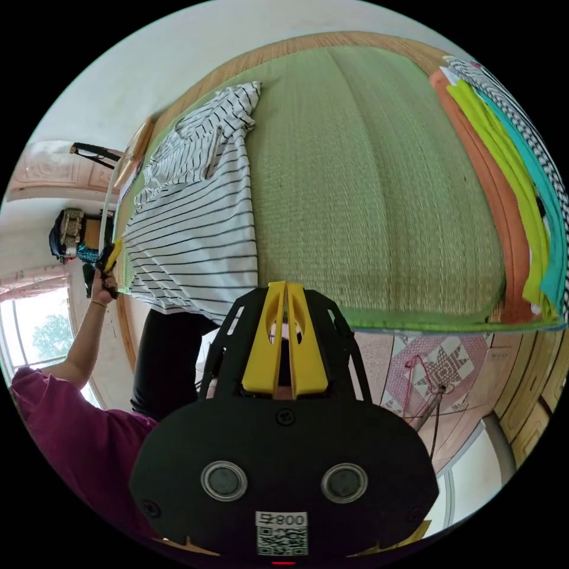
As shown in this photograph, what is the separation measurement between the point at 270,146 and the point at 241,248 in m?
0.18

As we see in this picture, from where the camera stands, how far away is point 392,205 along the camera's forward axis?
16.0 centimetres

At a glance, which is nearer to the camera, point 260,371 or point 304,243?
point 260,371

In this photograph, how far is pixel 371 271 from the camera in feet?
0.58

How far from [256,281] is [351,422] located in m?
0.21

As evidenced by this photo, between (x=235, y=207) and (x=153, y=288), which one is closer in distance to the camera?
(x=235, y=207)

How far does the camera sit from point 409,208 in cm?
15.3

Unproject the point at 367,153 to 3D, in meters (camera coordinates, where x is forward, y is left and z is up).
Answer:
(0.160, -0.105, 0.179)

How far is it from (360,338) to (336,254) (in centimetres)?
63.4

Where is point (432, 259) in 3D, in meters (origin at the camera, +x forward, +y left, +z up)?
(0.147, -0.168, 0.035)

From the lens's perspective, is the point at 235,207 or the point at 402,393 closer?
the point at 235,207

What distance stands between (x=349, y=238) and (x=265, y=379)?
177mm

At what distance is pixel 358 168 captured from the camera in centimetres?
16.9

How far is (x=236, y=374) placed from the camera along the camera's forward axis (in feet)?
0.20

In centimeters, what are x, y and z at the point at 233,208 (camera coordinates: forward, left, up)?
(24.3, 8.9, 13.1)

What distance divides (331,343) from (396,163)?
23.5 cm

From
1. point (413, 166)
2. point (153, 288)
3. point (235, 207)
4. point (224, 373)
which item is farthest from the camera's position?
point (153, 288)

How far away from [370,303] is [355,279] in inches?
1.30

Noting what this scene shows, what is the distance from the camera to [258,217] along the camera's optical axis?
23.4 cm

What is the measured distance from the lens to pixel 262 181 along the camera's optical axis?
8.95 inches

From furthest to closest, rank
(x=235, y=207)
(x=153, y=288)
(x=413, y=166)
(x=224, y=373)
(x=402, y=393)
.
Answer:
(x=402, y=393)
(x=153, y=288)
(x=235, y=207)
(x=413, y=166)
(x=224, y=373)

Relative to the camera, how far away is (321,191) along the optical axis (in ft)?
0.63

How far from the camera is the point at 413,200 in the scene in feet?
0.49
